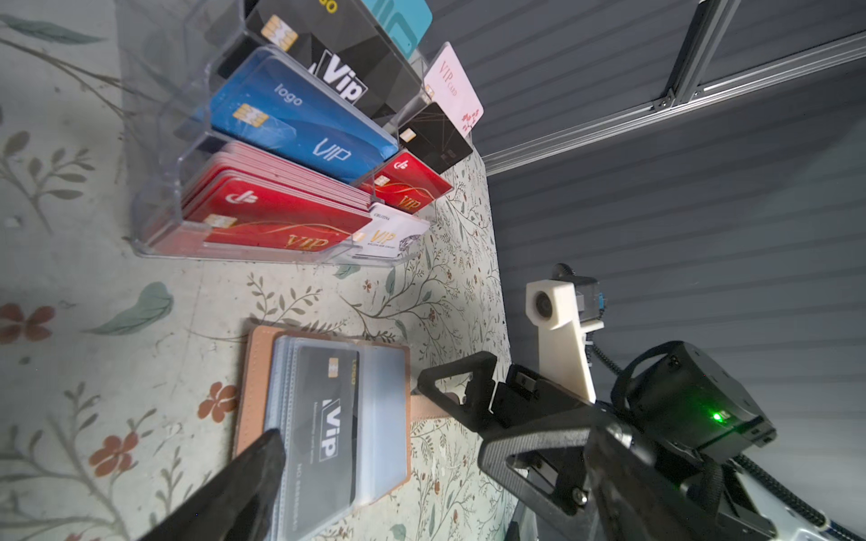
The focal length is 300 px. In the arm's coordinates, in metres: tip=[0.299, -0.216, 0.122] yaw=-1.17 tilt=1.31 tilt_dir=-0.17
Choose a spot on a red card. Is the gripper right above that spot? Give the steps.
Red card: pixel (257, 213)
Going straight down, the gripper lands at: (211, 448)
Gap right in the image ≈ -0.034 m, ignoring height (the point only appears right of the landing spot because of the viewpoint)
Gap up in the image ≈ 0.084 m
Image right, in the arm's axes = (cos(yaw), sin(yaw)) = (cos(-1.17), sin(-1.17)) = (0.390, -0.921)
Image up, in the arm's axes = (-sin(yaw), cos(yaw)) = (0.921, 0.390)
Move = gap right × image right + gap up × image up = -0.034 × (0.390, -0.921) + 0.084 × (0.921, 0.390) = (0.064, 0.064) m
Goal = tip + move = (0.299, -0.216) + (0.064, 0.064) = (0.363, -0.152) m
Distance to move = √(0.064² + 0.064²) = 0.091 m
Lined up (within 0.02 m)? 0.091 ≥ 0.02, so no
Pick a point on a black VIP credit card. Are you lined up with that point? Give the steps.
Black VIP credit card: pixel (320, 460)
Going straight down, the gripper lands at: (211, 448)
Gap right in the image ≈ 0.055 m
Gap up in the image ≈ -0.007 m
Image right, in the arm's axes = (cos(yaw), sin(yaw)) = (cos(-1.17), sin(-1.17)) = (0.390, -0.921)
Image up, in the arm's axes = (-sin(yaw), cos(yaw)) = (0.921, 0.390)
Move = gap right × image right + gap up × image up = 0.055 × (0.390, -0.921) + (-0.007) × (0.921, 0.390) = (0.015, -0.053) m
Goal = tip + move = (0.299, -0.216) + (0.015, -0.053) = (0.314, -0.269) m
Distance to move = √(0.015² + (-0.053)²) = 0.055 m
Lined up (within 0.02 m)? 0.055 ≥ 0.02, so no
